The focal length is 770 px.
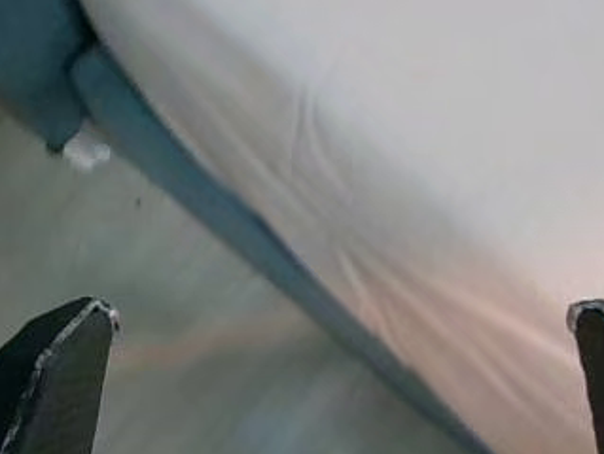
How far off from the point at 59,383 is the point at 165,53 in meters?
0.337

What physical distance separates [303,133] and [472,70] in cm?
7.9

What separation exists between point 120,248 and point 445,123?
0.567 m

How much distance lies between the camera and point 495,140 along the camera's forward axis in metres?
0.299

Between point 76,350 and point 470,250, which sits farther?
point 470,250

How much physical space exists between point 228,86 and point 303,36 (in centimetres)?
6.2

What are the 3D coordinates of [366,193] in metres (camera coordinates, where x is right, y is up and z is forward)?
(0.028, 0.015, 0.340)

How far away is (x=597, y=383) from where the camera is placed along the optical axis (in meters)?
0.103

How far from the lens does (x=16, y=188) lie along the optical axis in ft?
2.759

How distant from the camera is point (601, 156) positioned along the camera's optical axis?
0.287 m

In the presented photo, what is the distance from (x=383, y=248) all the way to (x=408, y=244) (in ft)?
0.077

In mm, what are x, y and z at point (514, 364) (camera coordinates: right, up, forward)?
(92, -59, 331)

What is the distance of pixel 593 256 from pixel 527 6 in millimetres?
105

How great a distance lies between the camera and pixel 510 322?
1.033 ft

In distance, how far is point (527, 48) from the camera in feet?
1.000

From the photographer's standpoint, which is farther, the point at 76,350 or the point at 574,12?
the point at 574,12

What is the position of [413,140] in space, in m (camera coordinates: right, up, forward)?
(0.044, 0.034, 0.308)

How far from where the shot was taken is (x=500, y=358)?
0.337m

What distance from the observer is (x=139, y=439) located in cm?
72.0

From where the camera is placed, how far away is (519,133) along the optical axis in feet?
0.975
